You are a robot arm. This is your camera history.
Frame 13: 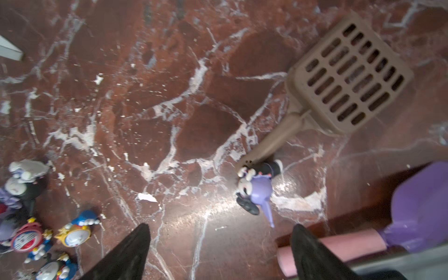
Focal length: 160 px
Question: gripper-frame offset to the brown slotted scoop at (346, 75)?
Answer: 12.5 centimeters to the right; 7.2 centimeters up; 9.8 centimeters forward.

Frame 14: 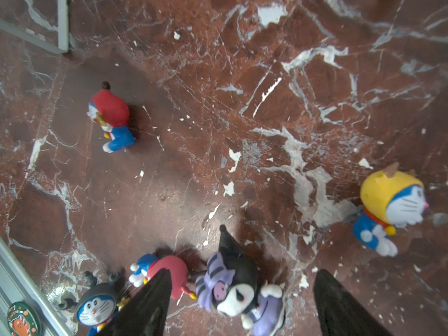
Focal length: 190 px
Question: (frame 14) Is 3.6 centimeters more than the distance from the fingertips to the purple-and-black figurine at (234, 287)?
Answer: Yes.

